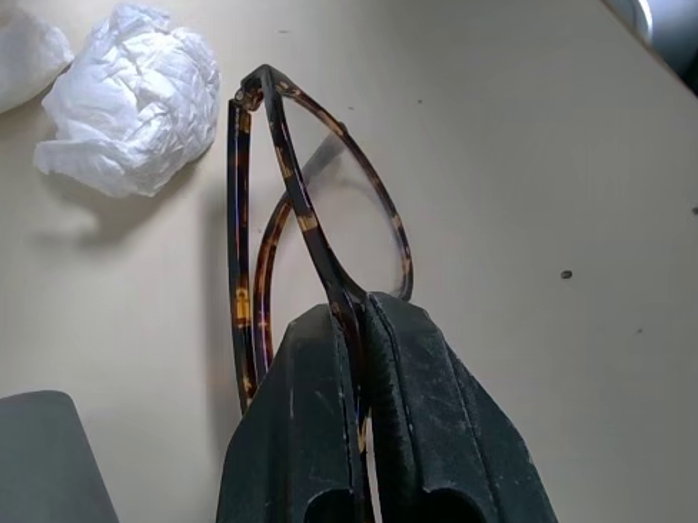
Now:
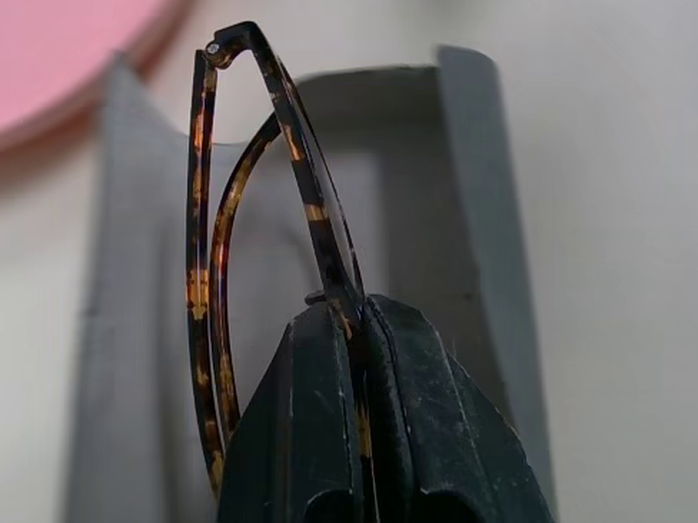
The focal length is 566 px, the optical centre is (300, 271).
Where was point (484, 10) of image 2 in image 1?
[65, 335]
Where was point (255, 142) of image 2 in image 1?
moved
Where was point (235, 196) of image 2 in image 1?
moved
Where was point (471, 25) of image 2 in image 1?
[50, 359]
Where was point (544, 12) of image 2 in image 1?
[133, 327]
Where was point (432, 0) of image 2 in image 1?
[6, 327]
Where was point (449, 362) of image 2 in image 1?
on the gripper
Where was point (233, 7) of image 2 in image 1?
out of view
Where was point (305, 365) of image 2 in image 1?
on the gripper
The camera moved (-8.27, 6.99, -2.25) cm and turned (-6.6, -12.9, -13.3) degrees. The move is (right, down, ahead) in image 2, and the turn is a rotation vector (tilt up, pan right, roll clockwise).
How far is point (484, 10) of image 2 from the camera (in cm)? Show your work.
In image 1: (65, 335)
Lens distortion: small
Without the rotation = (65, 335) rotated by (6.6, 12.9, 13.3) degrees = (203, 230)
Parallax in x = 203 - 484 = -281 px
Pixels from centre = 203 - 300 = -97 px
Depth = (focal length * move right - pixels from centre * move ahead) / parallax = (566 * (-8.27) - (-97) * (-2.25)) / (-281) = (-4680.82 - 218.25) / (-281) = -4899.07 / (-281) = 17.4 cm
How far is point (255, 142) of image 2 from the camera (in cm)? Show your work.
In image 1: it moved, so can't triangulate
Depth: about 12.9 cm
